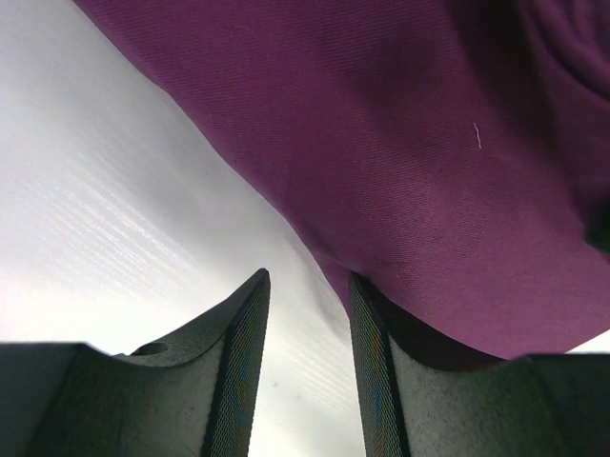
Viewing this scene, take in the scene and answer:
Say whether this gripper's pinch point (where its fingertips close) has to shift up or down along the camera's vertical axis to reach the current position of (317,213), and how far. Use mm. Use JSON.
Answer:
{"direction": "up", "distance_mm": 26}

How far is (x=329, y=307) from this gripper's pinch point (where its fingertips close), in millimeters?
58

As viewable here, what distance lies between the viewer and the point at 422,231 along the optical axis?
4.83 inches

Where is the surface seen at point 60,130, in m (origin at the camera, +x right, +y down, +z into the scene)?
(-0.088, -0.035, 0.129)

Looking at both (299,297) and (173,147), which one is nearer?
(173,147)

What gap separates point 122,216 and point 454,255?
12.9cm

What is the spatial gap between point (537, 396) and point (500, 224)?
0.106 m

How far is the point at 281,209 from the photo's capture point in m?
0.131

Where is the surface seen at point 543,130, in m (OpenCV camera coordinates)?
(0.072, -0.031, 0.114)

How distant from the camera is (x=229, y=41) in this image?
9.8 centimetres

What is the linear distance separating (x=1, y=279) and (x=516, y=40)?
0.206 meters

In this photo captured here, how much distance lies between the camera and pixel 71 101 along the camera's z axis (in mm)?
125

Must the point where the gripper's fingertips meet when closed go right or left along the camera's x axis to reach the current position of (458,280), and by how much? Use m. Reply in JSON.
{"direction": "right", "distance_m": 0.055}

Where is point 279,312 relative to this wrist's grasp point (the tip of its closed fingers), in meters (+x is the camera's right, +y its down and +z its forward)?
(-0.016, 0.023, 0.047)

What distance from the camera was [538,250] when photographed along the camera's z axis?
134mm

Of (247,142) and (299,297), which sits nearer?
(247,142)

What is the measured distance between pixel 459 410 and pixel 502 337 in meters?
0.129

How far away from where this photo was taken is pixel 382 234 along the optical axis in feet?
0.410

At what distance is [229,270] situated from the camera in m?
0.176

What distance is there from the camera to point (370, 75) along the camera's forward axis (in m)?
0.104

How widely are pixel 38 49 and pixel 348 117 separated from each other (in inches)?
3.91

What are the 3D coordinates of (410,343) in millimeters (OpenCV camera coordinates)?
(21, 24, 81)

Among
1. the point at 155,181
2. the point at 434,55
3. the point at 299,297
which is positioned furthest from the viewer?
the point at 299,297

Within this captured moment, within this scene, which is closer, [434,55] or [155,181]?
[434,55]

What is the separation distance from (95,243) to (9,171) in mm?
39

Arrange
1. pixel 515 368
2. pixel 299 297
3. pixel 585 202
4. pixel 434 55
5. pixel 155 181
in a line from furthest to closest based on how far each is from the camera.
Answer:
pixel 299 297 → pixel 155 181 → pixel 585 202 → pixel 434 55 → pixel 515 368

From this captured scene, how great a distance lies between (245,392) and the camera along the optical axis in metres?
0.098
